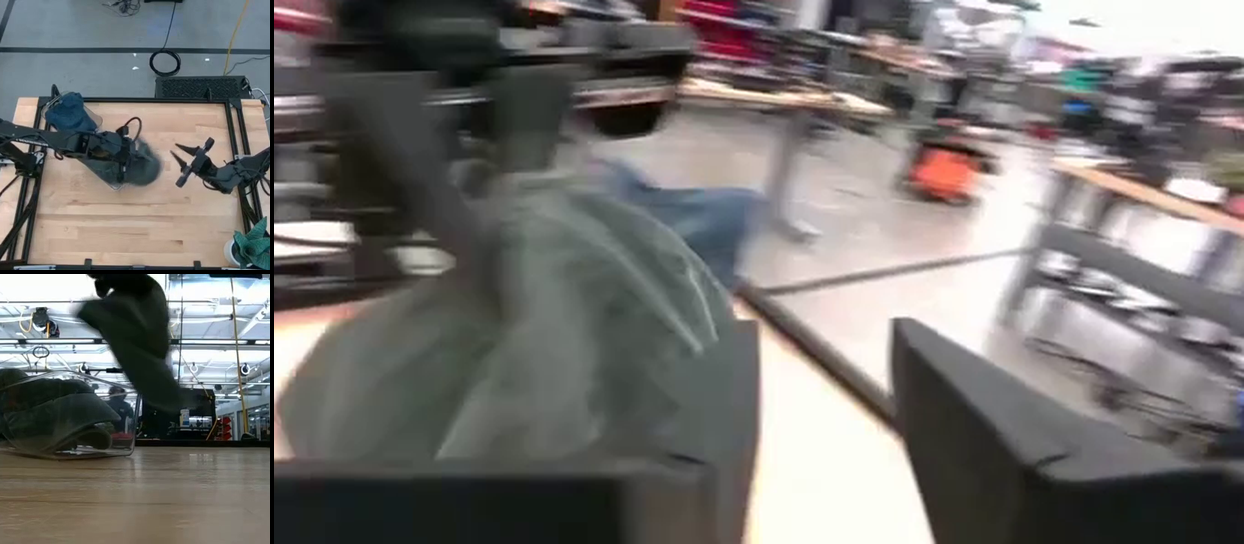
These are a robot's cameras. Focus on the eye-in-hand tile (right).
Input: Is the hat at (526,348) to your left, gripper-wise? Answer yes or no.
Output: Yes
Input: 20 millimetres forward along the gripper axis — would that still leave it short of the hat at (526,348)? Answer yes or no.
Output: Yes
